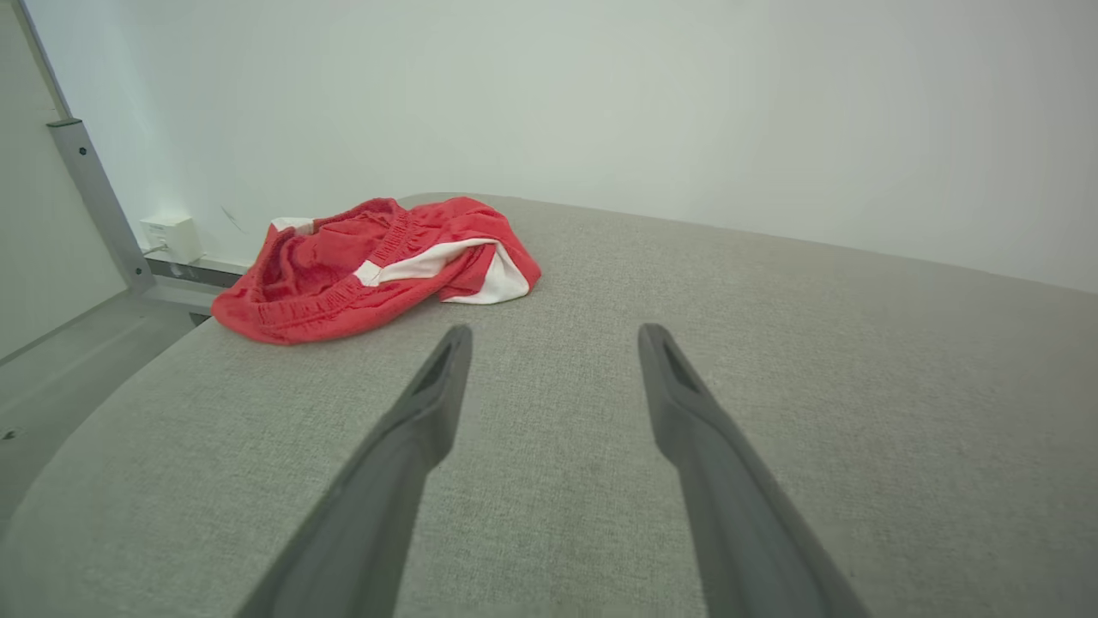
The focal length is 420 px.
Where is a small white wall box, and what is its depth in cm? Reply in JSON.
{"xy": [172, 235], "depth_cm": 80.8}
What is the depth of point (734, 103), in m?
0.574
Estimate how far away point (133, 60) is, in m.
0.676
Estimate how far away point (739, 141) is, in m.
0.596
